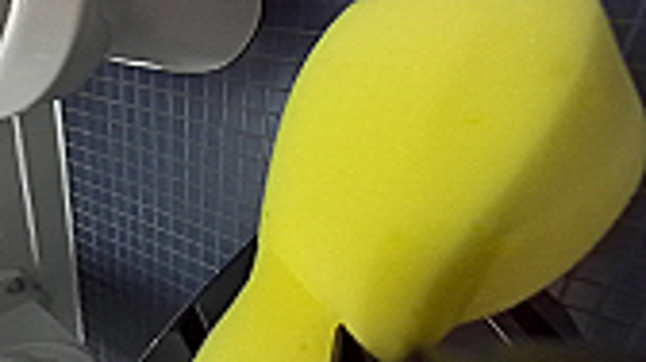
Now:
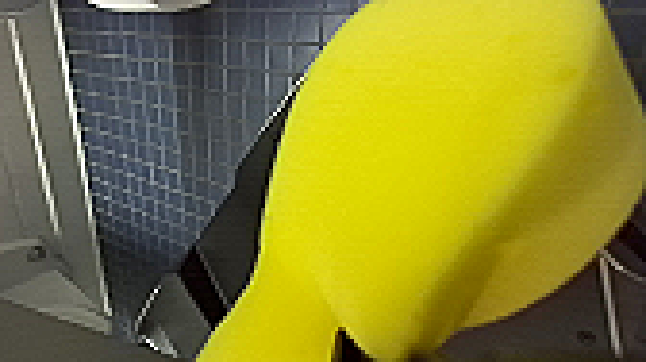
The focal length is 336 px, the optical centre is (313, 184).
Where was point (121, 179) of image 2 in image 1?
[107, 213]
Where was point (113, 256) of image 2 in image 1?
[93, 286]
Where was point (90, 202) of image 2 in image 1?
[72, 232]
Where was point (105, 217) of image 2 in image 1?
[87, 248]
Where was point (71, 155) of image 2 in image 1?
[55, 187]
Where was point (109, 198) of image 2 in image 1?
[91, 229]
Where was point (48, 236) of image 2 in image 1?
[27, 267]
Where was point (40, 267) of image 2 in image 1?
[19, 299]
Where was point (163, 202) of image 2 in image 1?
[151, 240]
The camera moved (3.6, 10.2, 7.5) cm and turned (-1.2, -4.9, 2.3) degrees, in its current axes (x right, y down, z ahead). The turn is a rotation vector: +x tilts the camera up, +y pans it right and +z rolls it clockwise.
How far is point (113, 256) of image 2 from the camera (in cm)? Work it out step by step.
Same point in image 1: (93, 286)
Lens distortion: small
With the camera's turn undone = (93, 286) rotated by (1.2, 4.9, -2.3) degrees = (137, 281)
Disparity in y = 281 - 256 = 25 px
Pixels from centre = 281 - 184 = 97 px
Depth = (focal length × move down - pixels from centre × move ahead) / disparity = (336 × 10.2 - 97 × 7.5) / 25 = (3427.2 - 727.5) / 25 = 2699.7 / 25 = 108.0 cm
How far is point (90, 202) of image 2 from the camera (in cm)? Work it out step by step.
Same point in image 1: (72, 232)
Lens distortion: small
With the camera's turn undone = (72, 232) rotated by (1.2, 4.9, -2.3) degrees = (116, 231)
Disparity in y = 231 - 202 = 29 px
Pixels from centre = 231 - 184 = 47 px
Depth = (focal length × move down - pixels from centre × move ahead) / disparity = (336 × 10.2 - 47 × 7.5) / 29 = (3427.2 - 352.5) / 29 = 3074.7 / 29 = 106.0 cm
